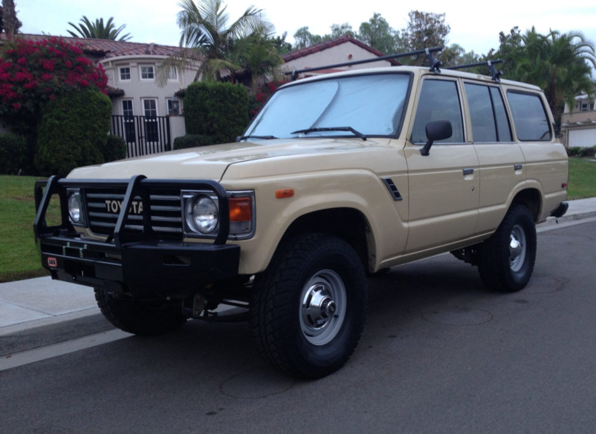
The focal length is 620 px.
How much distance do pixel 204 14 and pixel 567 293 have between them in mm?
17604

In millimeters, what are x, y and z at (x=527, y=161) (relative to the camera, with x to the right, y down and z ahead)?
(2275, -552, 6109)

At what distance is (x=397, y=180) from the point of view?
448 cm

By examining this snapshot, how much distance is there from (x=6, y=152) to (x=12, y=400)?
11.2m

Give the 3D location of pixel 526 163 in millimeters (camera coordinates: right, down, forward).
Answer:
(2254, -525, 6086)

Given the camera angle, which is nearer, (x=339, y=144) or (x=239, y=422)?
(x=239, y=422)

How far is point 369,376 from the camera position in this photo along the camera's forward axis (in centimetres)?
409

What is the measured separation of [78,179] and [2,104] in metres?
11.7

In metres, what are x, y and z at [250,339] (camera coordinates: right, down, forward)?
(-0.38, 0.98, 4.92)

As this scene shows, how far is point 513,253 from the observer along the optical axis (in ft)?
20.4

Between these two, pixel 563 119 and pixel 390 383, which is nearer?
pixel 390 383

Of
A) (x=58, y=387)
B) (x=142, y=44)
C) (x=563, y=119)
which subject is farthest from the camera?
(x=563, y=119)

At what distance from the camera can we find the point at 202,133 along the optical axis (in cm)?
1784

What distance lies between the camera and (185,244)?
3445 millimetres

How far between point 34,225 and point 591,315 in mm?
4588

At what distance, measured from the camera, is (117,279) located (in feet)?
11.4

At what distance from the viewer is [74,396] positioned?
154 inches

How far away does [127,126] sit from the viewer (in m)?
16.1

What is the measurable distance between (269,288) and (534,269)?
481 cm

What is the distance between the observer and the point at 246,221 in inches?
136

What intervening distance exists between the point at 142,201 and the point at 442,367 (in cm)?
229

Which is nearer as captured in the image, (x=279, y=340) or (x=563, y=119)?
(x=279, y=340)

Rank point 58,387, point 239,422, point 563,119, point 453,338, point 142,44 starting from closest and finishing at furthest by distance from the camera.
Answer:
point 239,422, point 58,387, point 453,338, point 142,44, point 563,119
